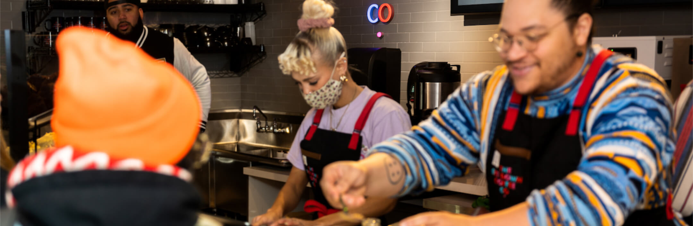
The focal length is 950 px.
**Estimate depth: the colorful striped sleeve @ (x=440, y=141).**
1.96 m

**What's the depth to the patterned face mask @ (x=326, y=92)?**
2.46 m

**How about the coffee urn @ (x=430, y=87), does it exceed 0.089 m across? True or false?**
True

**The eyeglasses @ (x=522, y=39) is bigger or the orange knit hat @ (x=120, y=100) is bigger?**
The orange knit hat

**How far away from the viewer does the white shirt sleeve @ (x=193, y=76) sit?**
3.40 m

